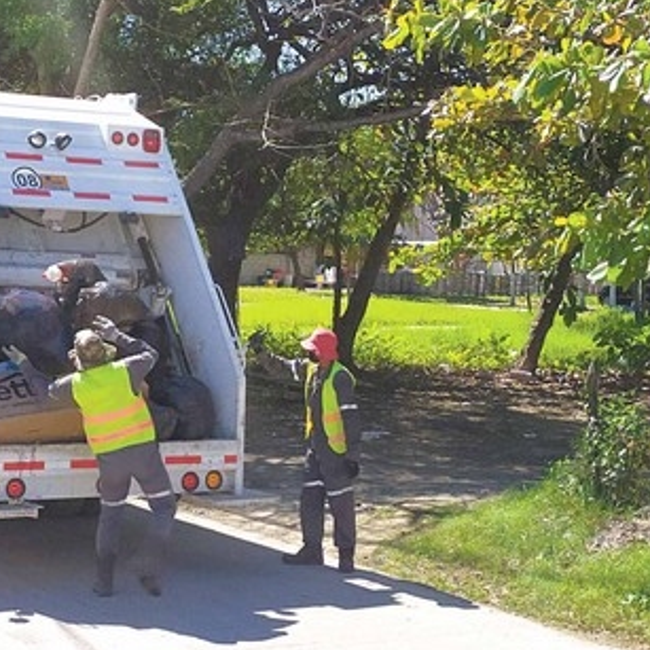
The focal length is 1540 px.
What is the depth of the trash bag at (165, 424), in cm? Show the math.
Opposite edges: (155, 401), (166, 441)
True span ≈ 25.1 cm
Apparent span = √((166 - 155)² + (441 - 401)²) = 41 px
Distance = focal length · true span / apparent span = 1540 · 25.1 / 41 = 942.8 cm
